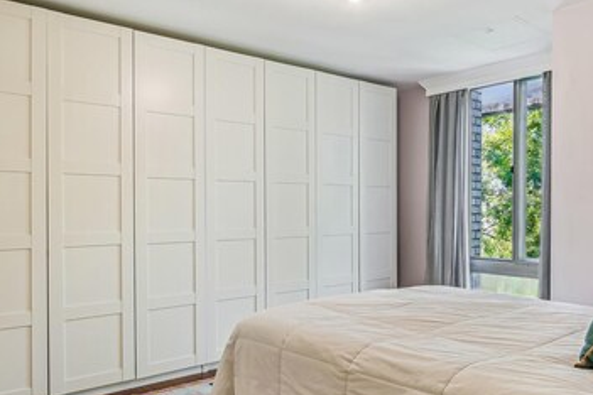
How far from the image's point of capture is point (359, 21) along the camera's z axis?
3547 mm

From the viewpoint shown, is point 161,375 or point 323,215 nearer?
point 161,375

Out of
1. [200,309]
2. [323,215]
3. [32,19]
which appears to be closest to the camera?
[32,19]

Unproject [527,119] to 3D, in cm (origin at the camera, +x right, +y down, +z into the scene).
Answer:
(193, -65, 432)

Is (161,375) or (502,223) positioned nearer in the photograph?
(161,375)

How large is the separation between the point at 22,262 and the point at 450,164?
3407mm

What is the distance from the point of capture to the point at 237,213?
13.7ft

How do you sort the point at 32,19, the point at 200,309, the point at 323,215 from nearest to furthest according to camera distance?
the point at 32,19, the point at 200,309, the point at 323,215

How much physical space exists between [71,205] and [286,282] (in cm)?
173

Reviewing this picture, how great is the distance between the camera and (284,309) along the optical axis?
230 centimetres

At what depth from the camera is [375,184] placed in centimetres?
505

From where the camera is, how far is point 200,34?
3956 millimetres

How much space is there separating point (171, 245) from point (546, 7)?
9.46 ft

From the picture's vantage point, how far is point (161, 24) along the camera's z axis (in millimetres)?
3761

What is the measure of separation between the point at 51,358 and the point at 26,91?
1.58 meters

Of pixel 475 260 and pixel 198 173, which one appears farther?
pixel 475 260

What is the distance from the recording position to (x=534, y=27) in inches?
138

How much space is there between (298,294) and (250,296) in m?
0.46

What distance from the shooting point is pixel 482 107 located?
4770mm

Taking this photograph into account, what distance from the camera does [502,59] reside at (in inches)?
169

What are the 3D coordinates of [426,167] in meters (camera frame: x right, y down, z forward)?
(1.26, -0.29, 5.11)

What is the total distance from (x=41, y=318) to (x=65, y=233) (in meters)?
0.51

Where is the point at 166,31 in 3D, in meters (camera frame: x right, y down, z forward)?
(-0.89, -1.16, 3.90)
